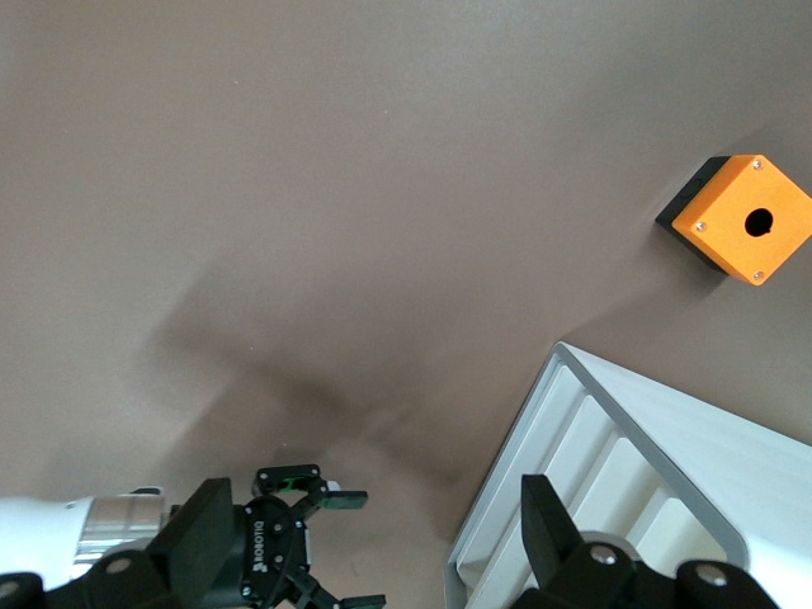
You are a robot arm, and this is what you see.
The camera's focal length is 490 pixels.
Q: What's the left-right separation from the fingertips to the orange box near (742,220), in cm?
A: Right: 27.1cm.
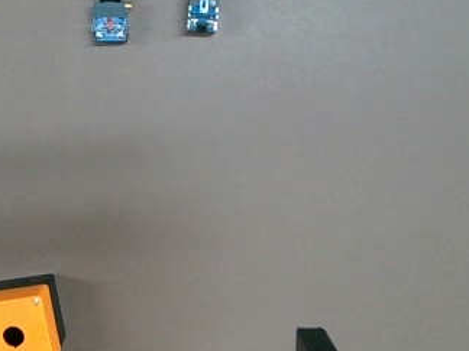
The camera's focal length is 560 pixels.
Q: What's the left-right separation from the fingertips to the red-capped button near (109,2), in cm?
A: Left: 4.4cm.
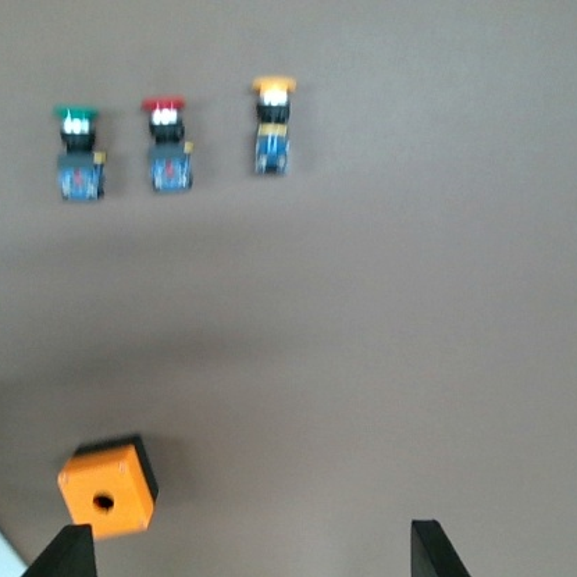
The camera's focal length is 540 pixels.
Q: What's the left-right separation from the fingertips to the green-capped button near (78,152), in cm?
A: Left: 17.2cm.
